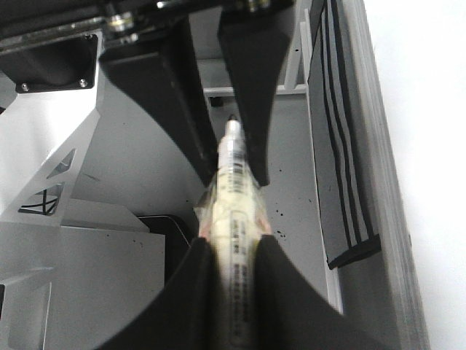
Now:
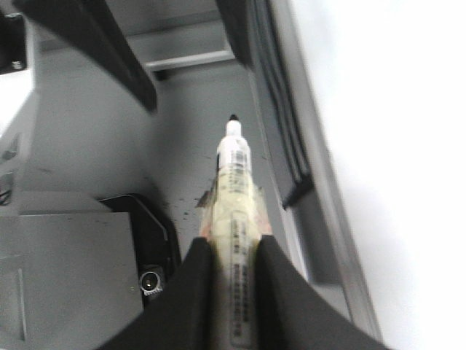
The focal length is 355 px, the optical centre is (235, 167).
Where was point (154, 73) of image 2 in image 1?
[210, 99]
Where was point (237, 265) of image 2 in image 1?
moved
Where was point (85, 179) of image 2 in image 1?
[129, 194]
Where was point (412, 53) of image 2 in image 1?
out of view
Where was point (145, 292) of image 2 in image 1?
hidden
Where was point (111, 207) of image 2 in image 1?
[149, 227]
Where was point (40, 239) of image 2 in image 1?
[76, 253]
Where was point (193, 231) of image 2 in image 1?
hidden
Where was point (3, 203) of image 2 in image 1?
[48, 213]
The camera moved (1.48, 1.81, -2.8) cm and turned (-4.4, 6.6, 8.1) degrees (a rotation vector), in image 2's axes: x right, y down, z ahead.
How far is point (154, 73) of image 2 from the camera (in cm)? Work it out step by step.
In image 1: (210, 99)
Lens distortion: small
With the camera's turn undone = (210, 99) rotated by (4.4, -6.6, -8.1) degrees = (156, 76)
Parallax in y = 76 - 73 = 3 px, too small to triangulate
Depth ≈ 128.2 cm
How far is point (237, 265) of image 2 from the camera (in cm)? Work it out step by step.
In image 1: it moved, so can't triangulate
Depth ≈ 10.3 cm
